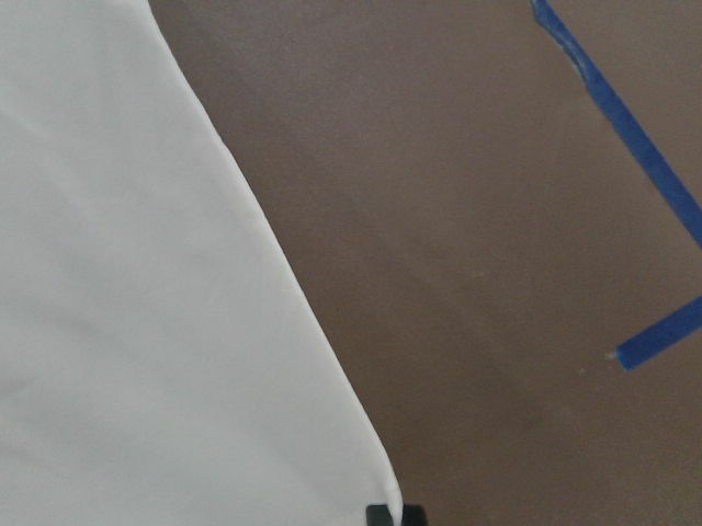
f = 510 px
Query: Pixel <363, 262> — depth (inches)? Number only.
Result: 8.5
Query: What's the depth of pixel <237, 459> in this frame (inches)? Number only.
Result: 7.7
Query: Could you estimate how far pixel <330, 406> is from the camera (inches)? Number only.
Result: 7.4
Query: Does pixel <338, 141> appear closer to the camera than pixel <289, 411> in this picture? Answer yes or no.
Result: No.
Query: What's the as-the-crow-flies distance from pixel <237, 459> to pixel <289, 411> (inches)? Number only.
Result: 1.1
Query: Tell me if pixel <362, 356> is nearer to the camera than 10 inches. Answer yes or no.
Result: Yes.
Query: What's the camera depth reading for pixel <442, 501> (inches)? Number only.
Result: 7.7
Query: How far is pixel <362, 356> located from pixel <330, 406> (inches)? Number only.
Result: 1.1
